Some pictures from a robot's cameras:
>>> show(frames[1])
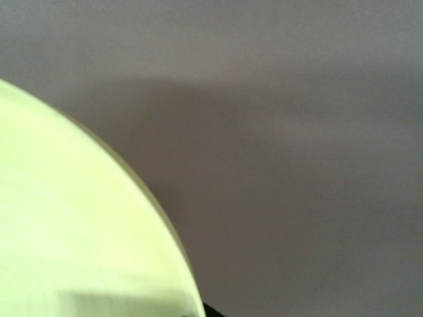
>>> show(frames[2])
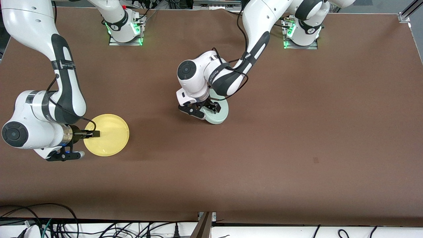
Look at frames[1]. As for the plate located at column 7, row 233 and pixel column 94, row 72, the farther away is pixel column 94, row 72.
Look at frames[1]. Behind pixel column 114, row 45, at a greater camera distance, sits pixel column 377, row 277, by five centimetres.
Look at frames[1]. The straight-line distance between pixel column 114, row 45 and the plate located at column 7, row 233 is fourteen centimetres.
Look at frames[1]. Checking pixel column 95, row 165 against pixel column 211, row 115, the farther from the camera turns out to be pixel column 211, row 115.
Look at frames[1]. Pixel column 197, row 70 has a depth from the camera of twenty-five centimetres.
